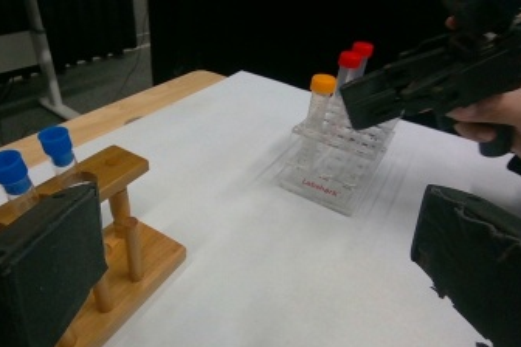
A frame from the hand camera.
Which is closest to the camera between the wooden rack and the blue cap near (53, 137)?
the blue cap
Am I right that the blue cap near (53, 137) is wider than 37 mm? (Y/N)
N
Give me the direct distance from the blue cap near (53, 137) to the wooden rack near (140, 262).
100 mm
